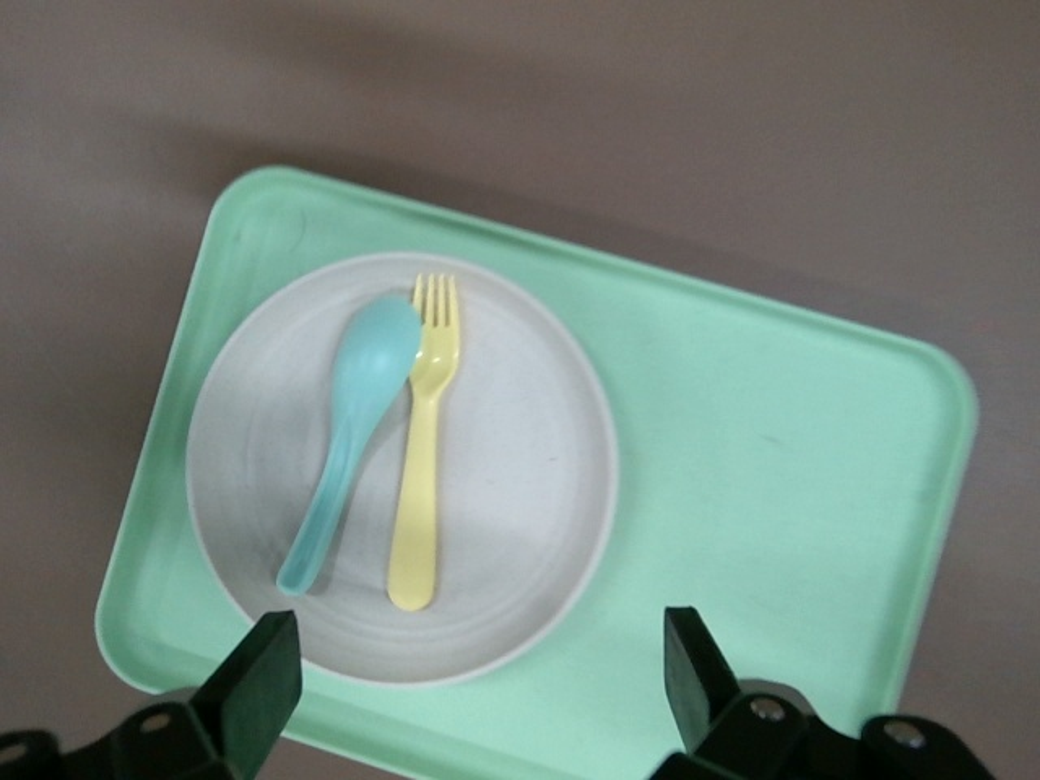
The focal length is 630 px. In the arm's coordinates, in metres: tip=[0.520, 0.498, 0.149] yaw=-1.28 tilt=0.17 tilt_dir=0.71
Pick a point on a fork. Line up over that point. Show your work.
Fork: pixel (434, 299)
Spot straight below the gripper: (519, 529)
Gap right in the picture ≈ -0.038 m
Gap up in the picture ≈ 0.110 m
Picture right, in the arm's axes = (cos(yaw), sin(yaw)) = (cos(-1.28), sin(-1.28)) = (0.287, -0.958)
Picture up, in the arm's axes = (-sin(yaw), cos(yaw)) = (0.958, 0.287)
Move = gap right × picture right + gap up × picture up = -0.038 × (0.287, -0.958) + 0.110 × (0.958, 0.287) = (0.094, 0.068) m
Goal = tip + move = (0.520, 0.498) + (0.094, 0.068) = (0.614, 0.566) m
Length of the move = √(0.094² + 0.068²) = 0.116 m
Lined up to begin with (within 0.02 m)? 0.116 ≥ 0.02, so no
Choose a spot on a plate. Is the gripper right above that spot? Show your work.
Plate: pixel (528, 442)
Spot straight below the gripper: (519, 529)
Gap right in the picture ≈ 0.005 m
Gap up in the picture ≈ 0.041 m
Picture right, in the arm's axes = (cos(yaw), sin(yaw)) = (cos(-1.28), sin(-1.28)) = (0.287, -0.958)
Picture up, in the arm's axes = (-sin(yaw), cos(yaw)) = (0.958, 0.287)
Move = gap right × picture right + gap up × picture up = 0.005 × (0.287, -0.958) + 0.041 × (0.958, 0.287) = (0.041, 0.007) m
Goal = tip + move = (0.520, 0.498) + (0.041, 0.007) = (0.561, 0.505) m
Length of the move = √(0.041² + 0.007²) = 0.042 m
Lined up (within 0.02 m)? 0.042 ≥ 0.02, so no
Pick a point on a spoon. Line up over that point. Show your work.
Spoon: pixel (374, 364)
Spot straight below the gripper: (519, 529)
Gap right in the picture ≈ -0.062 m
Gap up in the picture ≈ 0.078 m
Picture right, in the arm's axes = (cos(yaw), sin(yaw)) = (cos(-1.28), sin(-1.28)) = (0.287, -0.958)
Picture up, in the arm's axes = (-sin(yaw), cos(yaw)) = (0.958, 0.287)
Move = gap right × picture right + gap up × picture up = -0.062 × (0.287, -0.958) + 0.078 × (0.958, 0.287) = (0.057, 0.082) m
Goal = tip + move = (0.520, 0.498) + (0.057, 0.082) = (0.577, 0.580) m
Length of the move = √(0.057² + 0.082²) = 0.100 m
Lined up to begin with (within 0.02 m)? 0.100 ≥ 0.02, so no
